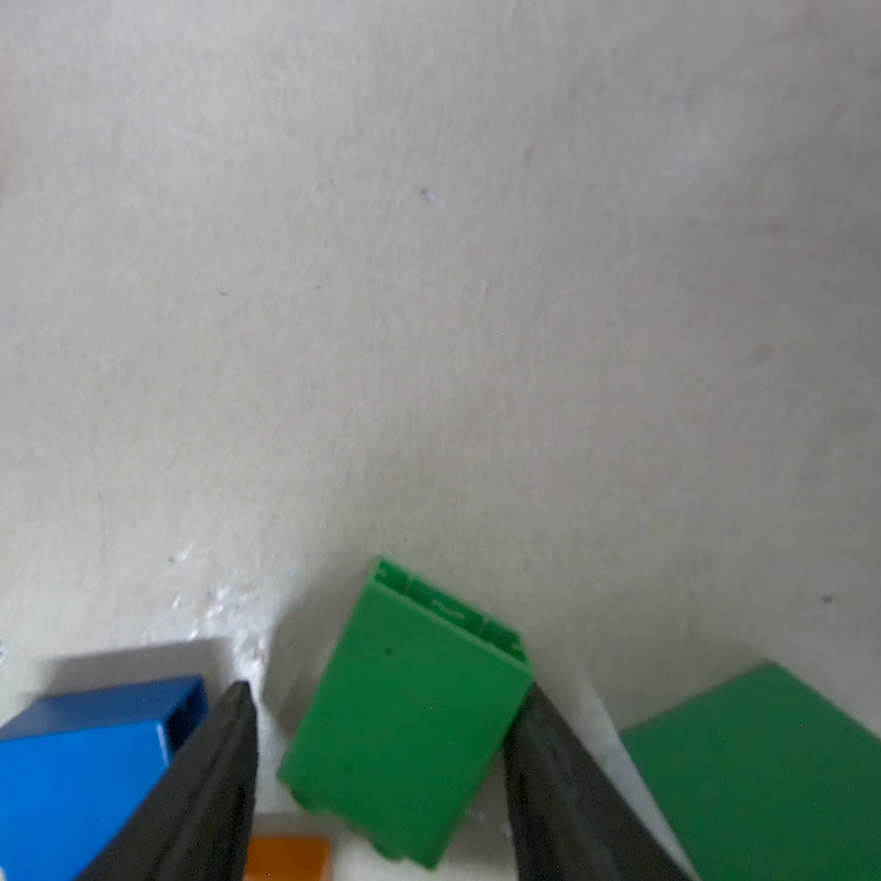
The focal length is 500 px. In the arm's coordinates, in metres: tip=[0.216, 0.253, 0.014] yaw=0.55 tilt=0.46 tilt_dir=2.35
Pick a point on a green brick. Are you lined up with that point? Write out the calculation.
Green brick: at (408, 746)
Spot straight below the gripper: (384, 719)
Error right in the picture ≈ 0.005 m
Error up in the picture ≈ 0.000 m
Picture right, in the arm's axes = (cos(yaw), sin(yaw)) = (cos(0.55), sin(0.55)) = (0.853, 0.523)
Picture up, in the arm's axes = (-sin(yaw), cos(yaw)) = (-0.523, 0.853)
Move = error right * picture right + error up * picture up = 0.005 * (0.853, 0.523) + 0.000 * (-0.523, 0.853) = (0.004, 0.003) m
Goal = tip + move = (0.216, 0.253) + (0.004, 0.003) = (0.220, 0.256) m
Length of the move = sqrt(0.004^2 + 0.003^2) = 0.005 m
Lined up (within 0.02 m)? 0.005 < 0.02, so yes
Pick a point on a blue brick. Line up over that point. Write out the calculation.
Blue brick: at (80, 763)
Spot straight below the gripper: (384, 719)
Error right in the picture ≈ -0.057 m
Error up in the picture ≈ -0.006 m
Picture right, in the arm's axes = (cos(yaw), sin(yaw)) = (cos(0.55), sin(0.55)) = (0.853, 0.523)
Picture up, in the arm's axes = (-sin(yaw), cos(yaw)) = (-0.523, 0.853)
Move = error right * picture right + error up * picture up = -0.057 * (0.853, 0.523) + (-0.006) * (-0.523, 0.853) = (-0.045, -0.035) m
Goal = tip + move = (0.216, 0.253) + (-0.045, -0.035) = (0.171, 0.218) m
Length of the move = sqrt((-0.045)^2 + (-0.035)^2) = 0.057 m
Already lined up (within 0.02 m)? 0.057 >= 0.02, so no
